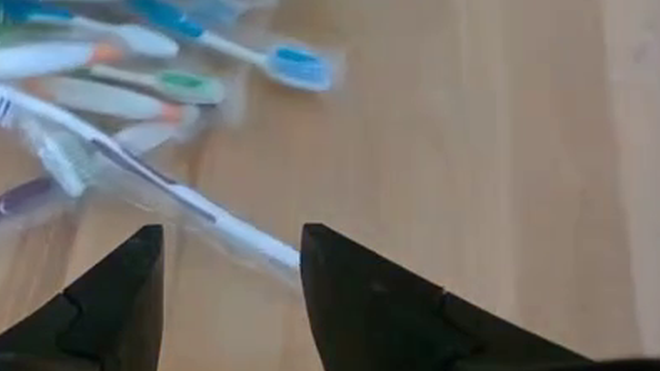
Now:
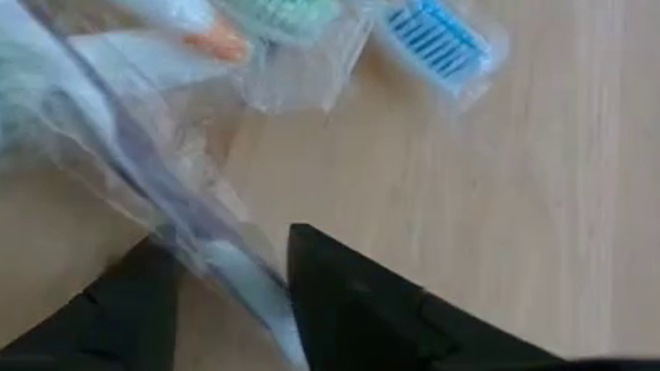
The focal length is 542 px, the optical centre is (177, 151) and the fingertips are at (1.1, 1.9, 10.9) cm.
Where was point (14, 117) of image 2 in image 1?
[86, 176]
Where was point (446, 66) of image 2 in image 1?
[311, 77]
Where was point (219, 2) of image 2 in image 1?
[169, 97]
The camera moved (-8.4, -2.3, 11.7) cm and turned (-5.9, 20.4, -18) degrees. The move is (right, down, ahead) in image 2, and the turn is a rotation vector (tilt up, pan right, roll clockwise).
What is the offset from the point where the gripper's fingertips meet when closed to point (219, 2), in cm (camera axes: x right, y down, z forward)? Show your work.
Match in image 1: (169, 97)
Lens distortion: small
With the camera's turn undone = (169, 97) rotated by (5.9, -20.4, 18) degrees = (-4, 3)
Parallax in x = -4 - 219 = -223 px
Pixels from centre = -4 - 177 = -181 px
Depth = (focal length * move right - pixels from centre * move ahead) / parallax = (542 * (-8.4) - (-181) * 11.7) / (-223) = (-4552.8 - (-2117.7)) / (-223) = -2435.1 / (-223) = 10.9 cm
Right of the camera = (x - centre x) * depth / focal length = (219 - 177) * 10.9 / 542 = 0.8 cm
Down from the camera = (y - centre y) * depth / focal length = (2 - 151) * 10.9 / 542 = -3.0 cm
Offset = (right, down, depth) - fingertips = (0.8, -3.0, 10.9) - (1.1, 1.9, 10.9) = (-0.3, -4.9, 0.0) cm
If I closed now, would that point be between the fingertips? no
